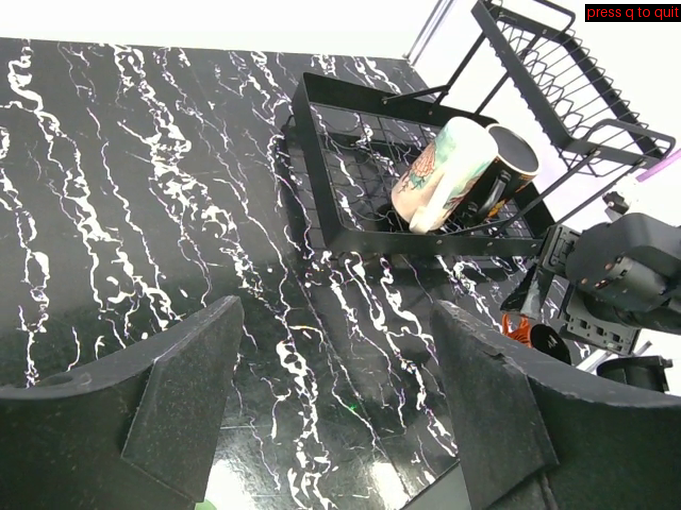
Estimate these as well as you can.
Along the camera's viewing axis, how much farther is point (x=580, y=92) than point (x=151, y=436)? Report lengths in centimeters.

roughly 63.6 centimeters

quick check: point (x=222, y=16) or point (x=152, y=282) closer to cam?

point (x=152, y=282)

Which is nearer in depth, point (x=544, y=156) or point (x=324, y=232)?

point (x=324, y=232)

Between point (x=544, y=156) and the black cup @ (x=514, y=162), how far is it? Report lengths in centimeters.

roughly 26.3 centimeters

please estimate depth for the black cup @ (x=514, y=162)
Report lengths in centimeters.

roughly 59.1 centimeters

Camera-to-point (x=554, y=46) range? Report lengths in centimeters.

roughly 73.7 centimeters

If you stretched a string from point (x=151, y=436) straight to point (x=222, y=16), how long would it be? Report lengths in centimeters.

roughly 74.6 centimeters

